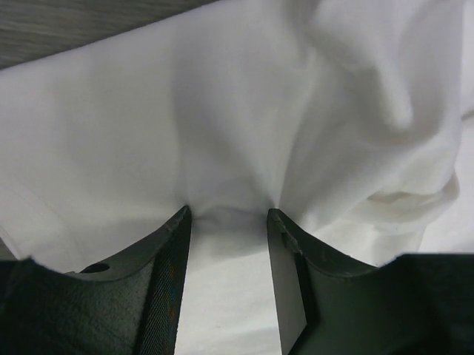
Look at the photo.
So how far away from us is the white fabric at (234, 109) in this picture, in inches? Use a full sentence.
The camera sees the white fabric at (234, 109) at a depth of 5.0 inches.
